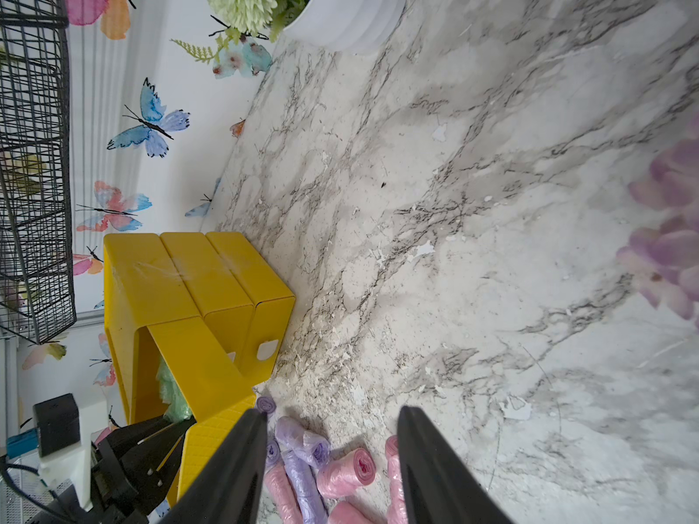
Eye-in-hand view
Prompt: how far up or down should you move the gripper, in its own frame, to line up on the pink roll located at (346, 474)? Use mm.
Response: down 304 millimeters

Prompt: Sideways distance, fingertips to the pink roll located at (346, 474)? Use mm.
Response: right 27 millimeters

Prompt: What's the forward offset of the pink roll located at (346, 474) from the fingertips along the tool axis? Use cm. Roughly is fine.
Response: 16 centimeters

